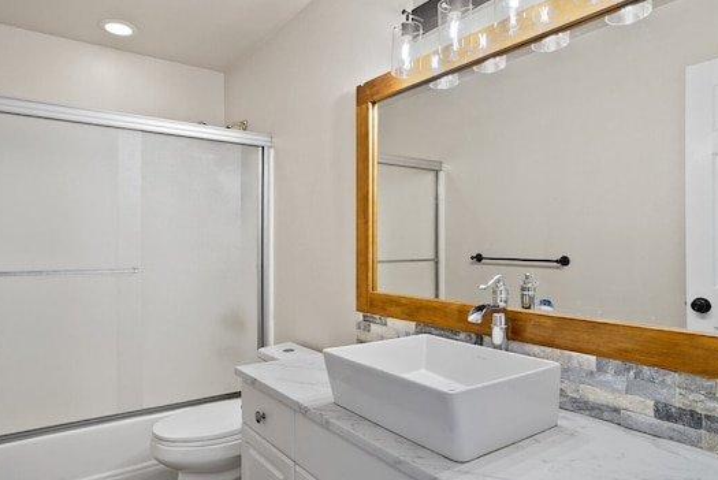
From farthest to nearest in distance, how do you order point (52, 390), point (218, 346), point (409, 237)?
point (218, 346)
point (52, 390)
point (409, 237)

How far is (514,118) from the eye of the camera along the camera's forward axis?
4.67 ft

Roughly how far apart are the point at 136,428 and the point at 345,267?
4.57 ft

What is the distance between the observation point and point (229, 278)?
2648mm

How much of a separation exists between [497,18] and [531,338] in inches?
36.8

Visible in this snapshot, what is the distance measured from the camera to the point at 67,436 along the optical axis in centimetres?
216

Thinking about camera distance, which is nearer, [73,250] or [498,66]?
[498,66]

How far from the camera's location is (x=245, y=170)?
2.71 metres

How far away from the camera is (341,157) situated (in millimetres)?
2137

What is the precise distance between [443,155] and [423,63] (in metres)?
0.34

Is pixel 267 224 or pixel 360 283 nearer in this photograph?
pixel 360 283

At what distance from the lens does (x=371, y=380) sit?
1.12 metres

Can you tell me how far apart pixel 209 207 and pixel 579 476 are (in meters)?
2.22

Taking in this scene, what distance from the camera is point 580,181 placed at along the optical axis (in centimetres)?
126

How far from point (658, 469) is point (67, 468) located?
241 centimetres

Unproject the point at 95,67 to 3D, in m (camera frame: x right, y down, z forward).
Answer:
(-1.61, -1.05, 2.79)

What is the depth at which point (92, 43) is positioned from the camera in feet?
9.08

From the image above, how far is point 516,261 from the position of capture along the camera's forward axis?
4.59 ft

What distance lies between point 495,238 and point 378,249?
1.87 ft

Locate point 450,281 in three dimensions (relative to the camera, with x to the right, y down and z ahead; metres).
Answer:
(0.31, 0.14, 1.58)

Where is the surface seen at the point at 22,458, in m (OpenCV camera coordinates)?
(-1.53, 1.00, 2.05)

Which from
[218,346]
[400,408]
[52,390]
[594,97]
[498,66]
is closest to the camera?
[400,408]
